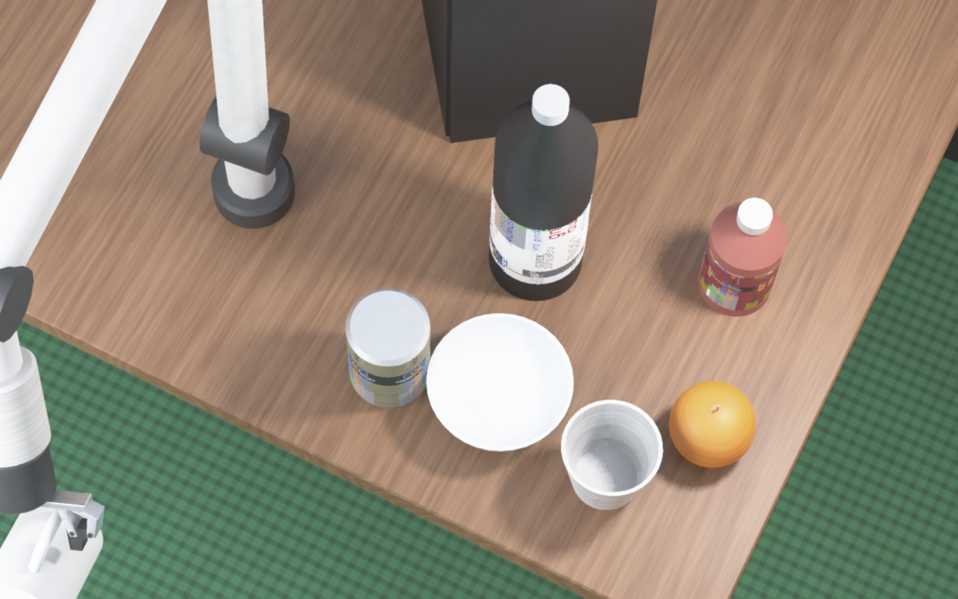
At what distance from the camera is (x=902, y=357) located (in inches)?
111.32

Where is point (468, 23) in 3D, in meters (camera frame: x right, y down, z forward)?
(-0.009, -0.240, 2.025)

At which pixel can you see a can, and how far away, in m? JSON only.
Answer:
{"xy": [388, 347], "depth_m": 2.024}

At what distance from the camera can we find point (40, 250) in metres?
2.175

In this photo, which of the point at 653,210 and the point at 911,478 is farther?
the point at 911,478

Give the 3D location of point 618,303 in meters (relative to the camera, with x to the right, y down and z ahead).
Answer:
(0.130, 0.004, 2.165)

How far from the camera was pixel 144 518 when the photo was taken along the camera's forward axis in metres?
2.728

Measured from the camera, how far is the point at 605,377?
213.5 cm

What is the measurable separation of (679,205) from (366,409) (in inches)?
14.17

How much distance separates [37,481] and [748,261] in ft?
2.166

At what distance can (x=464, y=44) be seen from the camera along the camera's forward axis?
205.7 centimetres

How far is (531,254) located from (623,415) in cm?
16.5

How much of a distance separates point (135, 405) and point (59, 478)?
4.91 inches

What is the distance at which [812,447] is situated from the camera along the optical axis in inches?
109.41

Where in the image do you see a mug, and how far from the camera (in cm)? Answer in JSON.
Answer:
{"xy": [44, 558], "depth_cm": 183.5}

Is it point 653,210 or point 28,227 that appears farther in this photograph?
point 653,210

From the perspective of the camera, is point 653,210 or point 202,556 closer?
point 653,210

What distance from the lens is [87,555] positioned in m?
1.894

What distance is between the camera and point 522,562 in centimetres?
207.9
